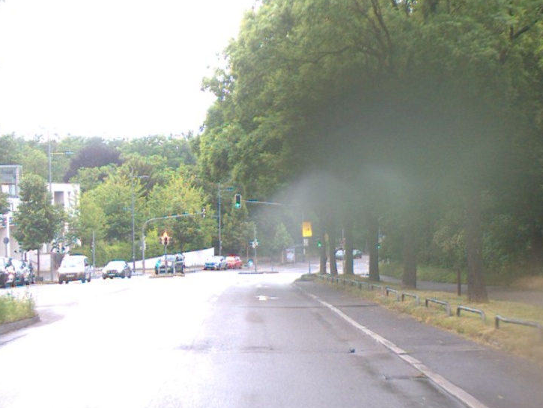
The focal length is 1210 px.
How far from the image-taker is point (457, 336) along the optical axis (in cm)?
2032

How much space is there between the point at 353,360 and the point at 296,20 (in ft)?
40.6

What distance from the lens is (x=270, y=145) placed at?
43.9 meters

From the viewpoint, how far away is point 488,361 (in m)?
15.8

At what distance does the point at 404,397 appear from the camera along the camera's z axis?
40.5 ft

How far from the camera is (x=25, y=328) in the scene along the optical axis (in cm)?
2357

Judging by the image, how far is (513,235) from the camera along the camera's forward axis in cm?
4704

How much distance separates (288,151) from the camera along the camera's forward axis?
1466 inches

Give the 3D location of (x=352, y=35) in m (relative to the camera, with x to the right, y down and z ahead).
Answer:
(1.74, -3.43, 26.04)

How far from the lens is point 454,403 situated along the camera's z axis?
12.0m

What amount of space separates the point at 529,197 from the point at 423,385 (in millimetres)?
27965

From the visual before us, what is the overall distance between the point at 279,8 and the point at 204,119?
21789 millimetres

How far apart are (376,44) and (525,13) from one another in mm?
3385

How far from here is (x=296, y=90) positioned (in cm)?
3611

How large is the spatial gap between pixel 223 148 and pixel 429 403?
33231 mm

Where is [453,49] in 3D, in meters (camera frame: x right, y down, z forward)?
(3.51, -2.83, 23.38)

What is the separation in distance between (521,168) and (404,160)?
3.95 meters

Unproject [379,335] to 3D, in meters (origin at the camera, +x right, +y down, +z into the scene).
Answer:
(1.92, 2.22, 21.46)
